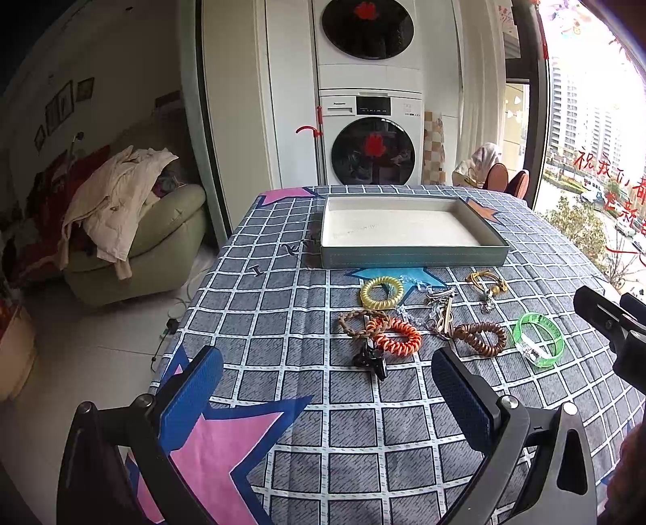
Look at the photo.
The depth of the beige armchair at 162,238 is 34 inches.
The black clip at 372,360 lies at roughly 8 inches from the camera.
Measured in 3D, the distance from the empty grey-green tray at 412,256 to the beige armchair at 162,238 is 39 inches.
In camera coordinates, the empty grey-green tray at 412,256 has a depth of 13 inches.
In this image, the depth of the surface at 529,318 is roughly 9 inches.
Looking through the camera, the surface at 456,284 is about 12 inches away.
The depth gap between the surface at 441,334 and the farther surface at 189,221 is 29 inches.
Measured from the camera, the surface at 450,243 is 15 inches away.
